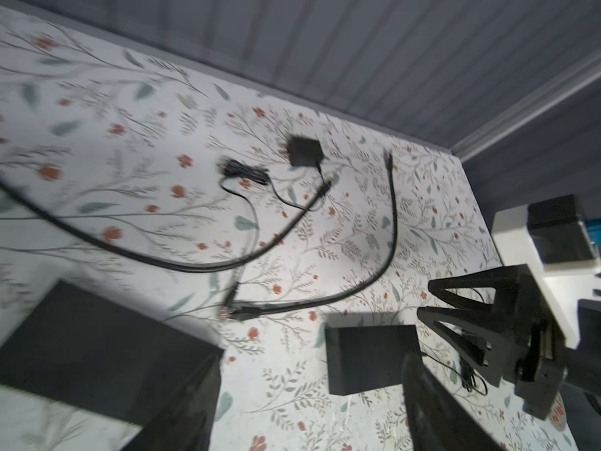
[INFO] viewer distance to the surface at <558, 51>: 477 mm.
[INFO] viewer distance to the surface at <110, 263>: 240 mm.
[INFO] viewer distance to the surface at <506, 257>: 170 mm.
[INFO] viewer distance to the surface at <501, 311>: 222 mm.
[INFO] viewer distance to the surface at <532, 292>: 198 mm.
